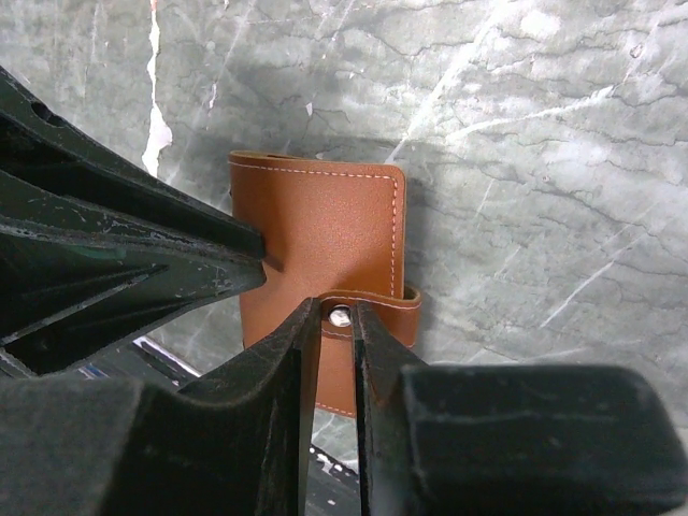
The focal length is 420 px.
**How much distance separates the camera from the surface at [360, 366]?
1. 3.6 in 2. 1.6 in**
1

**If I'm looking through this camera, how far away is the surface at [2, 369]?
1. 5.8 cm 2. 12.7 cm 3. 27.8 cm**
2

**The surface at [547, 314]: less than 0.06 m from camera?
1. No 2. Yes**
1

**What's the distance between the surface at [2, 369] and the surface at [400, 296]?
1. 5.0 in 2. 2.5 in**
1

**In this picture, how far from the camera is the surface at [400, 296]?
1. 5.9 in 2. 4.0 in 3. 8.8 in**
1

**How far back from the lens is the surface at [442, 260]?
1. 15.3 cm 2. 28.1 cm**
1

